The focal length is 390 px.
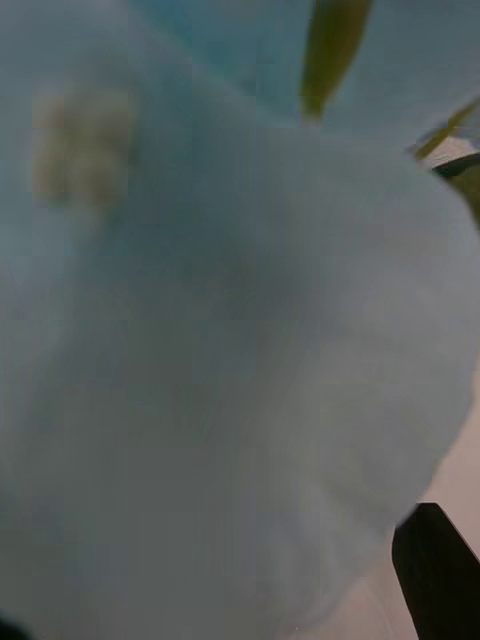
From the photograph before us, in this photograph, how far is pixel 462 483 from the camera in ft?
0.38
